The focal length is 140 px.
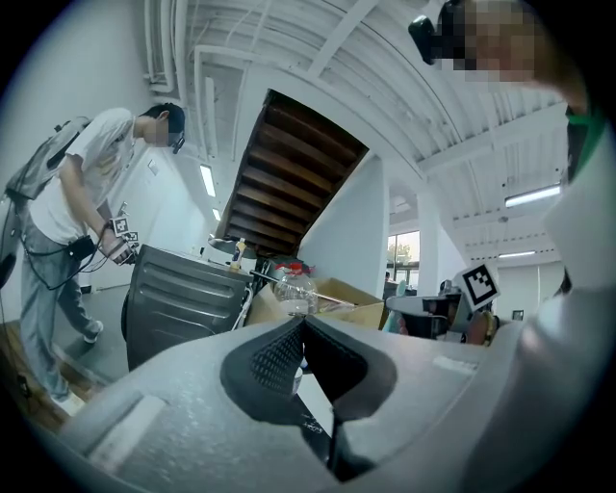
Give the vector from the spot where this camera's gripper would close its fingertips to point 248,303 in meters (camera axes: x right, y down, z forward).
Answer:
(-0.277, 0.227, 0.519)

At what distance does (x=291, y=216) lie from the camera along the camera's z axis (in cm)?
230.8

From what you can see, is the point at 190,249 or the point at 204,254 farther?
the point at 190,249

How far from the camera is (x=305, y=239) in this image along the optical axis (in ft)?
9.114

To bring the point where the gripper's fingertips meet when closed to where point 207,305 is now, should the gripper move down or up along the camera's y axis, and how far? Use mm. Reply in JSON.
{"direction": "down", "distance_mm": 212}

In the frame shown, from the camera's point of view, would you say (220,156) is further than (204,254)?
Yes

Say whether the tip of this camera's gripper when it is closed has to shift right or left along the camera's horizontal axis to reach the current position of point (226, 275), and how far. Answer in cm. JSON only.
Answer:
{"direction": "left", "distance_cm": 35.7}

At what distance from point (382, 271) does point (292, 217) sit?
160.1 centimetres

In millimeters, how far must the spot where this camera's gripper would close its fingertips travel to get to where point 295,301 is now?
654

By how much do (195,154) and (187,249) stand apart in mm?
2642

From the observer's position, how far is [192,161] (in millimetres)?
2232

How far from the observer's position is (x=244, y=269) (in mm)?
1335

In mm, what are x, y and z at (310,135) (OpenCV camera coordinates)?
(48, -1240, 1431)

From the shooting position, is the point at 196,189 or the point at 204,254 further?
the point at 196,189

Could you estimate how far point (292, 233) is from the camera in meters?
2.582

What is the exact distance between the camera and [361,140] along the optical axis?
1304 millimetres

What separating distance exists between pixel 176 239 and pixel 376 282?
3960 millimetres

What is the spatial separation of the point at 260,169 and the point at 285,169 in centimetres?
34.9

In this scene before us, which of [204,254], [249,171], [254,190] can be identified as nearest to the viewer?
[204,254]

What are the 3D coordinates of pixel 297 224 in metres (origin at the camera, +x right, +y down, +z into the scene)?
(-0.139, -0.323, 2.409)

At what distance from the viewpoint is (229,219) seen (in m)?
2.118

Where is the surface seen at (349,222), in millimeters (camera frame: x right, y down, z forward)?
(529, -258, 1715)

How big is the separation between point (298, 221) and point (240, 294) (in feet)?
6.242

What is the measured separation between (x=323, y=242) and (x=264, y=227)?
1.027 meters

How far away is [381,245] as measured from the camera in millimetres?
1212

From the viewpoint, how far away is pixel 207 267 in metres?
0.554

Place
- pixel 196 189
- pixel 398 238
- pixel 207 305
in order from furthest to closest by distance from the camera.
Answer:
pixel 398 238 > pixel 196 189 > pixel 207 305
